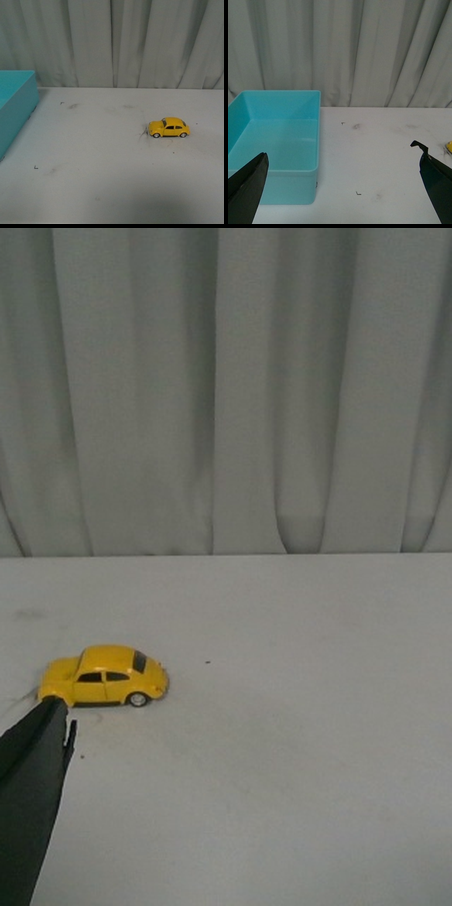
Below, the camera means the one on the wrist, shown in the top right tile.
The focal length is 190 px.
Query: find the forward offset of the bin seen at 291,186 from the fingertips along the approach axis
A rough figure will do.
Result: Looks like 14 cm.
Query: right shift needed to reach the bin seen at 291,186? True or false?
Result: false
